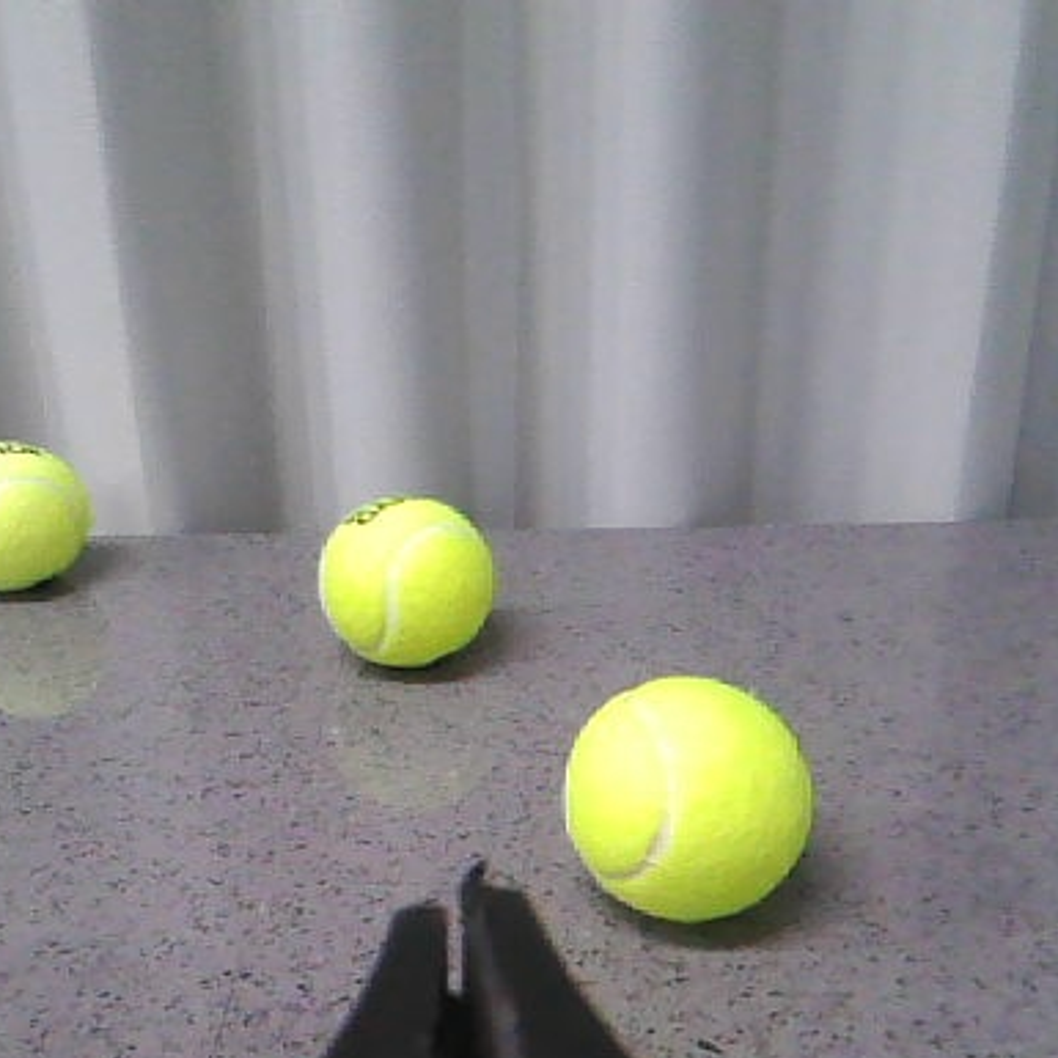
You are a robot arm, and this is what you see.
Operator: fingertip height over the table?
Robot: about 0.156 meters
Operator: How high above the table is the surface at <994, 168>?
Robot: about 0.166 meters
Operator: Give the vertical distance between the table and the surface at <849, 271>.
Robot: about 0.120 meters
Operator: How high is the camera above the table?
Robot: about 0.232 meters
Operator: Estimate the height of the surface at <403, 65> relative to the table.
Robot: about 0.218 meters
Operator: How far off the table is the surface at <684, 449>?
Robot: about 0.038 meters
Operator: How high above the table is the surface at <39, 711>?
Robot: about 0.000 meters
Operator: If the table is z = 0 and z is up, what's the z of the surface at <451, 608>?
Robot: about 0.033 meters
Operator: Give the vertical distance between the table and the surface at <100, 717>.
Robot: about 0.000 meters
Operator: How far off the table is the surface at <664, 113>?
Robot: about 0.194 meters
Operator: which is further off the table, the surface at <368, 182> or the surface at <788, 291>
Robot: the surface at <368, 182>
